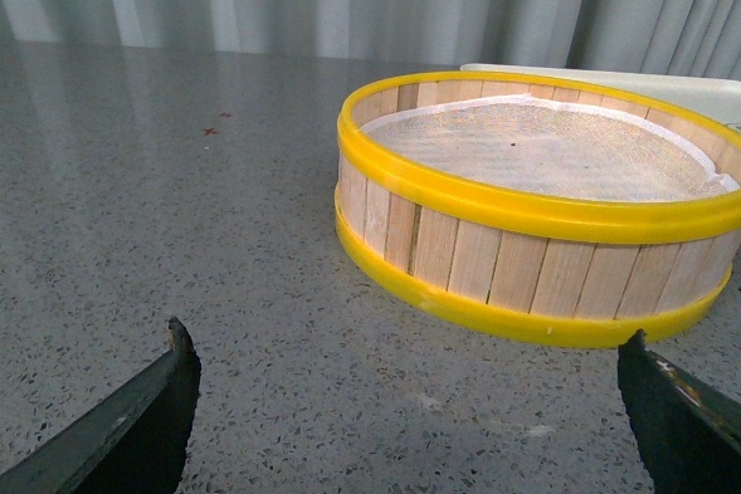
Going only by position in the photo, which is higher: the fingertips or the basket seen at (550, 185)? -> the basket seen at (550, 185)
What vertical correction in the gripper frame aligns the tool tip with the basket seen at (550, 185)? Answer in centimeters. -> down 4.1 centimeters
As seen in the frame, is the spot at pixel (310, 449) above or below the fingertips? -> below
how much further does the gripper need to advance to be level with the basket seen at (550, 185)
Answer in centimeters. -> 19.3 centimeters
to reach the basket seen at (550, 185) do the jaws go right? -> yes
